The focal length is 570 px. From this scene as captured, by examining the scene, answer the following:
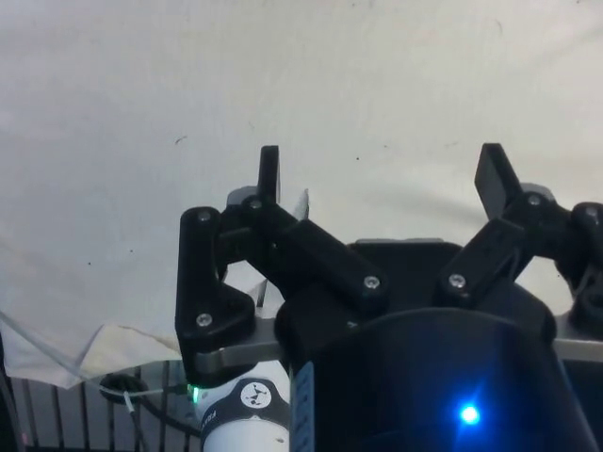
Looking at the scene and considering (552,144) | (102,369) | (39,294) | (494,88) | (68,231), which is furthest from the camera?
(102,369)

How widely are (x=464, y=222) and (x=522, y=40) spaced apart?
0.220m

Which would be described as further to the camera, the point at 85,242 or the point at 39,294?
the point at 39,294

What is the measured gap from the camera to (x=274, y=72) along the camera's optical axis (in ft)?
1.923

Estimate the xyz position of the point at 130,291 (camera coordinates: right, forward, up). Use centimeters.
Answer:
(-22.7, 75.5, -7.2)

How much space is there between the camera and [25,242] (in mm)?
704

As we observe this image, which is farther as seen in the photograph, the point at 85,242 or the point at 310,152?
the point at 85,242

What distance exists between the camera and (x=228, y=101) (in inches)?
23.77

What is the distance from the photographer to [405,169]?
2.159 feet

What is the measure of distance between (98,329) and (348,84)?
0.477m

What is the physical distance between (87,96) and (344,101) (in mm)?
267

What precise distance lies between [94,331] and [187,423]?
22.5cm

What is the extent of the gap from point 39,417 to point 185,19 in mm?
675

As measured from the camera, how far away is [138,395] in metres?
0.855

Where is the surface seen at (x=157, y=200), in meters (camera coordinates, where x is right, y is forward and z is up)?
(-0.170, 0.673, 0.042)

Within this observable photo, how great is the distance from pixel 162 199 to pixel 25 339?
12.28 inches

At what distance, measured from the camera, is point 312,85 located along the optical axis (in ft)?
1.956

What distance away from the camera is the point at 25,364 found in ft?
2.717

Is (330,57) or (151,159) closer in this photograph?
(330,57)

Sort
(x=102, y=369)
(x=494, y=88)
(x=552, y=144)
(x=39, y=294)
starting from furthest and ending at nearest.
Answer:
(x=102, y=369)
(x=39, y=294)
(x=552, y=144)
(x=494, y=88)

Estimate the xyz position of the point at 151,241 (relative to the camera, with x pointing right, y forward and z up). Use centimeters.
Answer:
(-18.7, 70.8, -0.6)

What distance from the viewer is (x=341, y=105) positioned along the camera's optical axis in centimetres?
61.0

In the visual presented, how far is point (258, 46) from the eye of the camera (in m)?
0.571
